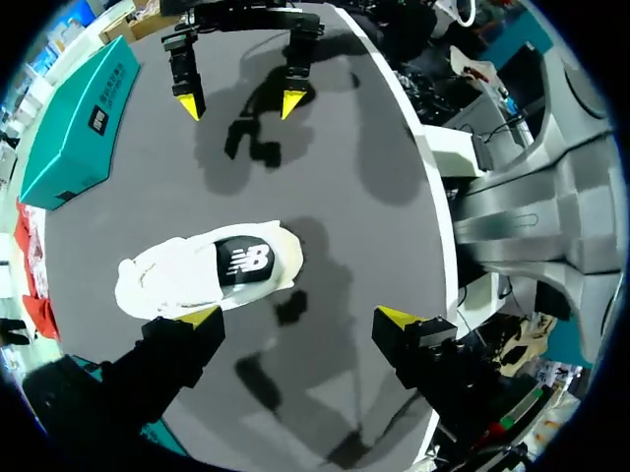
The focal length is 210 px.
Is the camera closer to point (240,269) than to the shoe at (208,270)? no
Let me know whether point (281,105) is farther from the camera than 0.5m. no
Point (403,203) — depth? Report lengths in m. 0.326
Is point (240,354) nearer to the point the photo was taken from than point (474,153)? yes
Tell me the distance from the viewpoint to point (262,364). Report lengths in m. 0.272
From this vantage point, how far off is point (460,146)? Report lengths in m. 0.643
